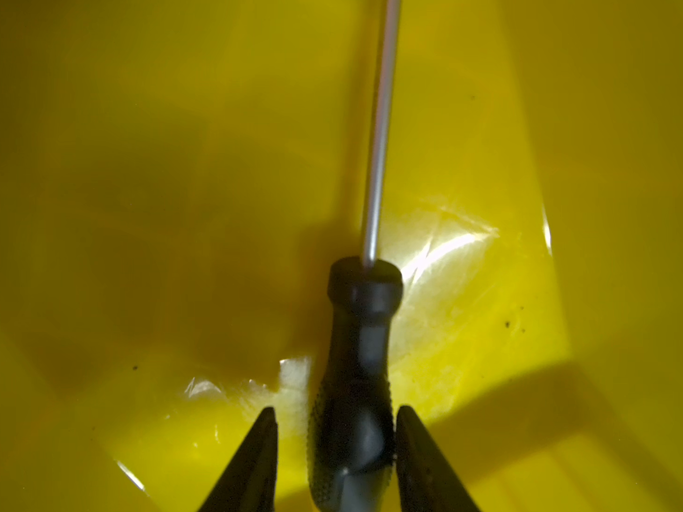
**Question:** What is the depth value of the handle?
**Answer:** 8.3 cm

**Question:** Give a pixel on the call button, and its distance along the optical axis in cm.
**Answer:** call button not found

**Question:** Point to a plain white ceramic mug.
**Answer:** not in frame

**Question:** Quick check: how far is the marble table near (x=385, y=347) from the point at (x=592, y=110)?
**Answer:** marble table not visible

